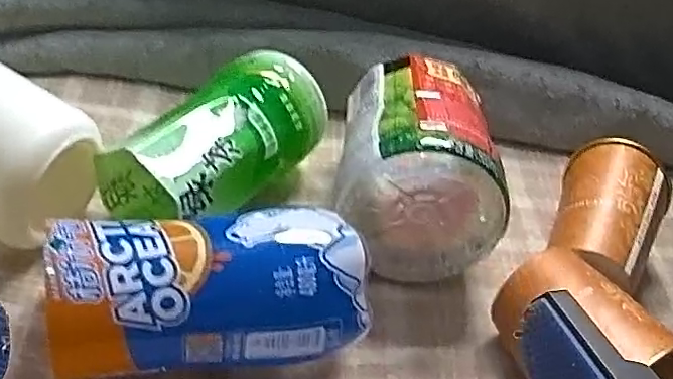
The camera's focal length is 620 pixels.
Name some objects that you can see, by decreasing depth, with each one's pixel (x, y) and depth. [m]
1. green bottle: [257, 119]; 0.295 m
2. orange paper cup: [616, 197]; 0.287 m
3. white plastic bottle: [420, 177]; 0.260 m

